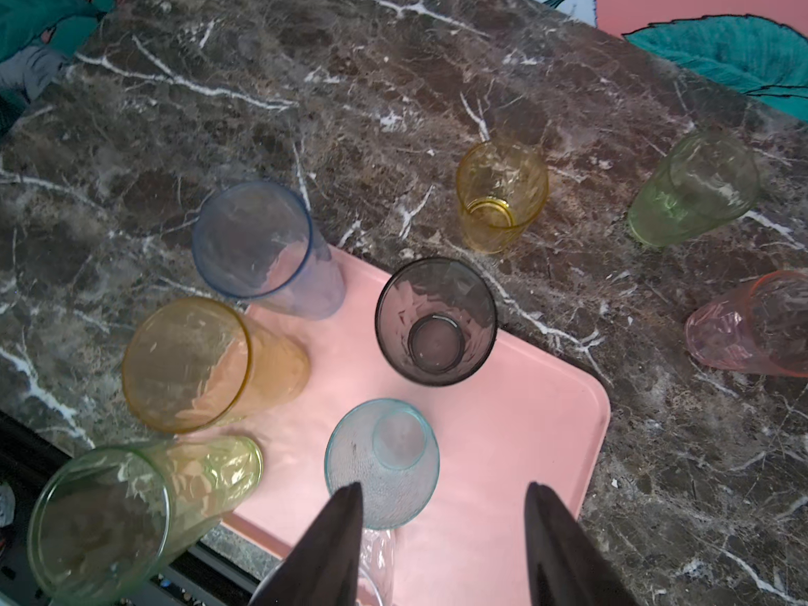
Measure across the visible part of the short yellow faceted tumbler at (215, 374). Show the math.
Real span ≈ 8.1 cm
Edge pixels: (198, 297), (226, 423)
Span in pixels = sqrt((226 - 198)^2 + (423 - 297)^2) = 129 px
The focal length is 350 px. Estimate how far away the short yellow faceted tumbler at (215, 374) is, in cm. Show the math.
Distance = focal length * real span / span in pixels = 350 * 8.1 / 129 = 22.0 cm
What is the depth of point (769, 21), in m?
0.390
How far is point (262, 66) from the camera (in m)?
0.442
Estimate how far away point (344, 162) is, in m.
0.417
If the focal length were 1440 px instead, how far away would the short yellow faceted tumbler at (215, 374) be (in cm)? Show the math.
Distance = focal length * real span / span in pixels = 1440 * 8.1 / 129 = 90.4 cm
